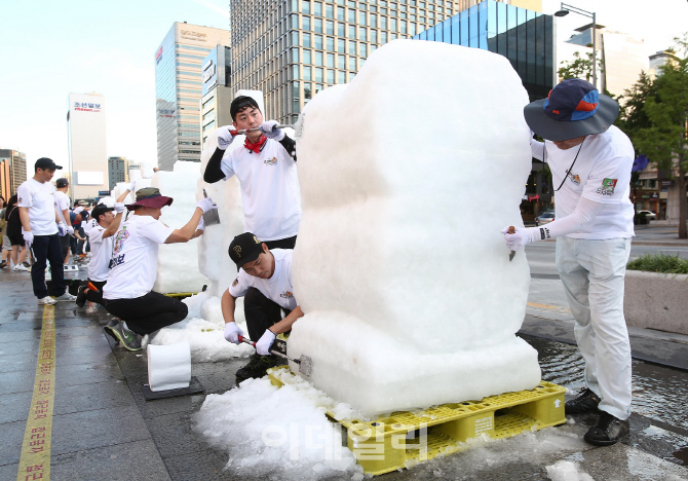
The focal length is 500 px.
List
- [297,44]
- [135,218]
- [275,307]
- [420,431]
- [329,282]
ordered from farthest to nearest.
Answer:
[297,44] → [135,218] → [275,307] → [329,282] → [420,431]

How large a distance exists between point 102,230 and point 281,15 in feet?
223

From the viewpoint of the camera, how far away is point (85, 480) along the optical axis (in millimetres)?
2098

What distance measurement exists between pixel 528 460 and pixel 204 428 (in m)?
1.57

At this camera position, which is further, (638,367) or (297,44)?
(297,44)

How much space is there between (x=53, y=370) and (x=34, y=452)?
163 centimetres

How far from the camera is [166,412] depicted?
288cm

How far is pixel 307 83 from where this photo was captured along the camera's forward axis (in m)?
66.6

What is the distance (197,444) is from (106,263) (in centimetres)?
456

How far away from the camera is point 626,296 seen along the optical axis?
478cm

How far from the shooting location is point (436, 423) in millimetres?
2314

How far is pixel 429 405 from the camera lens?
94.2 inches

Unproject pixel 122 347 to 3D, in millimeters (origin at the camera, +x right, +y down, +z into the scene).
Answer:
(-2009, 974, 4574)

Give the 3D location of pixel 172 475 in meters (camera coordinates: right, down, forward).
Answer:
(-0.72, 0.99, 2.12)

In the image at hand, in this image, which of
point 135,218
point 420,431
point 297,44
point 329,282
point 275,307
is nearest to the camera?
point 420,431

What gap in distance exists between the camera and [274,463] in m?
2.13

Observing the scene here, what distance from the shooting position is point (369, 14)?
7256 centimetres

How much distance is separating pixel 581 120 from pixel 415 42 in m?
0.90

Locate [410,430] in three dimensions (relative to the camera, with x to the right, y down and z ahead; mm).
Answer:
(287, 820, 2180)

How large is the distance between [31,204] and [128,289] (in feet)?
12.6

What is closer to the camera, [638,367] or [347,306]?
[347,306]

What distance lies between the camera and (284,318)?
3324mm

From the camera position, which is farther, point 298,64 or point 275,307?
point 298,64
